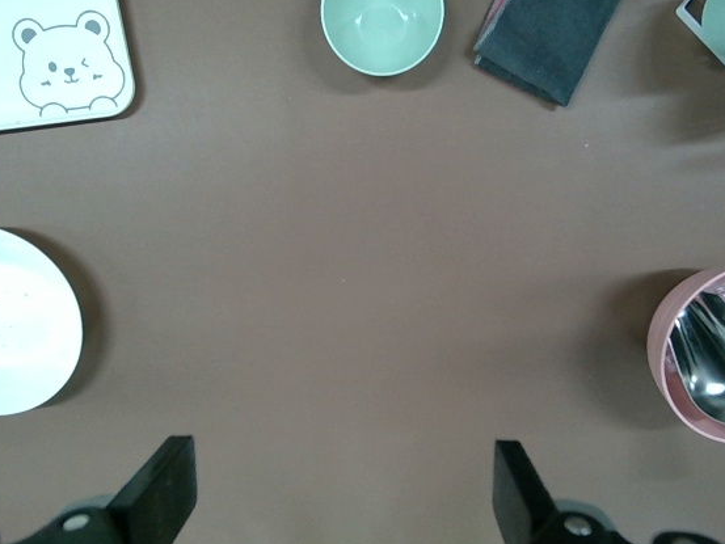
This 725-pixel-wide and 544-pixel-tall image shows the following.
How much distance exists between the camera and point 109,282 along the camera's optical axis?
60.9cm

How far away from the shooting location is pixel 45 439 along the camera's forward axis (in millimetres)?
653

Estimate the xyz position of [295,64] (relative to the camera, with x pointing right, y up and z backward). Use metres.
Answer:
(-0.072, 0.226, -0.552)

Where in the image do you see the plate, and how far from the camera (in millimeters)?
(7, 317), 619 millimeters

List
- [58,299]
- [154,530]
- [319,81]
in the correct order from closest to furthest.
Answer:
1. [154,530]
2. [319,81]
3. [58,299]

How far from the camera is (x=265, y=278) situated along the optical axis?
0.601 m

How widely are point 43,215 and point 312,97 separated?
1.115ft

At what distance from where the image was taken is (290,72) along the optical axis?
0.554m

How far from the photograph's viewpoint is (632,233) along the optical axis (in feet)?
1.887

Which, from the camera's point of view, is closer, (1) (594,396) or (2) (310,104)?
(2) (310,104)

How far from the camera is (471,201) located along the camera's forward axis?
22.62 inches

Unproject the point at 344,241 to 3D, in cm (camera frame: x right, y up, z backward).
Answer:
(-2.1, 3.5, -58.9)

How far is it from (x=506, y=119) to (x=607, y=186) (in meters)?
0.140

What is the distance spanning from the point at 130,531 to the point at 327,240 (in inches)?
19.04

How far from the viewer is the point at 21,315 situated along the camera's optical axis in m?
0.618

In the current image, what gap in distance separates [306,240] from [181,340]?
19.6cm

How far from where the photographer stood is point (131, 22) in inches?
21.63

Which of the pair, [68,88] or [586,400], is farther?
[586,400]
